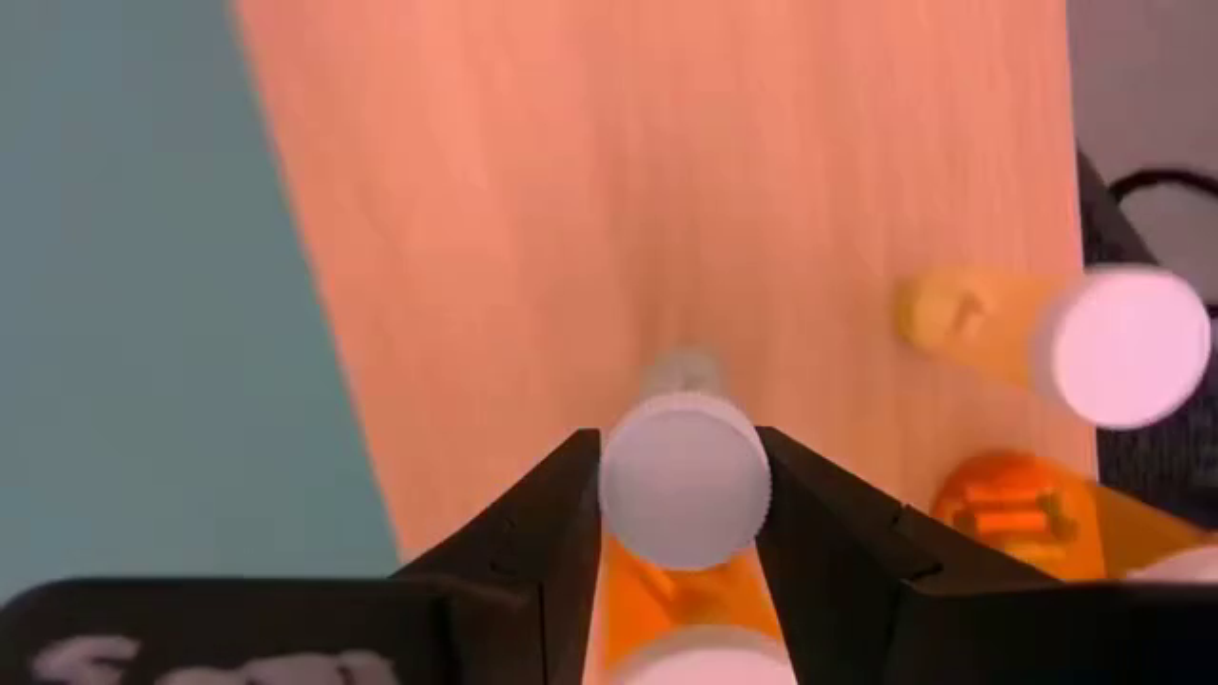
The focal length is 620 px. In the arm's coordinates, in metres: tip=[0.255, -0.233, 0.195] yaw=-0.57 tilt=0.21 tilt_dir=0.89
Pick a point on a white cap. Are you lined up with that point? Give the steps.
White cap: at (682, 455)
Spot straight below the gripper: (671, 450)
Offset right in the picture ≈ -0.001 m
Offset up in the picture ≈ 0.007 m
Picture right, in the arm's axes = (cos(yaw), sin(yaw)) = (cos(-0.57), sin(-0.57)) = (0.842, -0.540)
Picture up, in the arm's axes = (-sin(yaw), cos(yaw)) = (0.540, 0.842)
Move = offset right × picture right + offset up × picture up = -0.001 × (0.842, -0.540) + 0.007 × (0.540, 0.842) = (0.003, 0.006) m
Goal = tip + move = (0.255, -0.233) + (0.003, 0.006) = (0.258, -0.227) m
Distance to move = √(0.003² + 0.006²) = 0.007 m
Lined up (within 0.02 m)? 0.007 < 0.02, so yes
